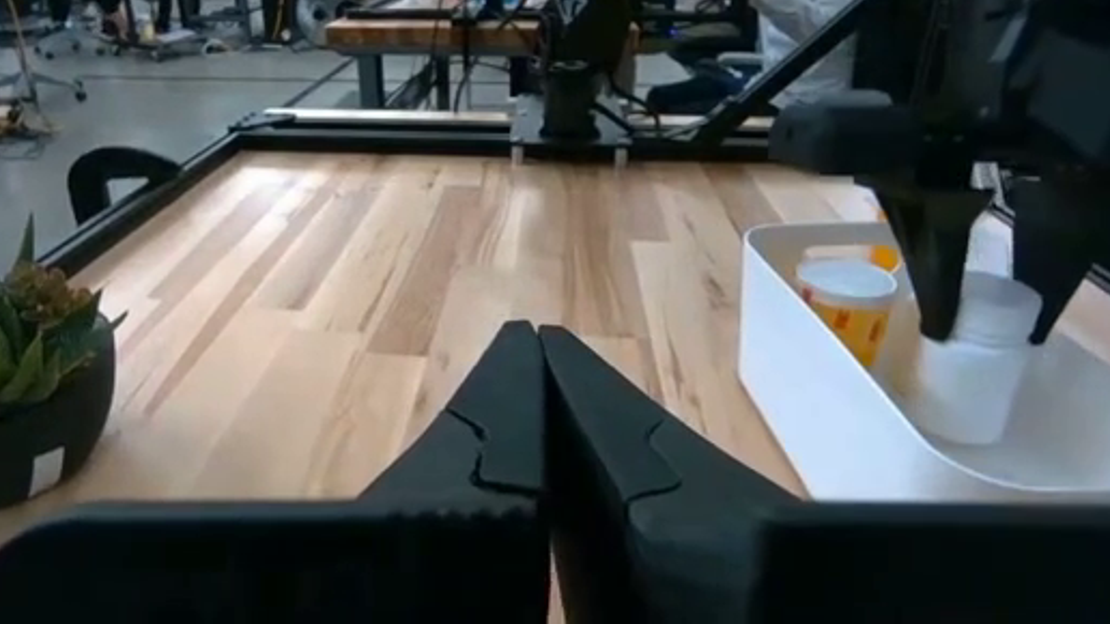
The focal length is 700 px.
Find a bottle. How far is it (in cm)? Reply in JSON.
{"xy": [971, 366], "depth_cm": 30.3}
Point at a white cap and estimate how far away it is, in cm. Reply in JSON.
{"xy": [999, 304], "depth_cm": 29.9}
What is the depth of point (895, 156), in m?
0.28
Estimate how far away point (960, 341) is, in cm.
30.6
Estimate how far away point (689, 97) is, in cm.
232.8
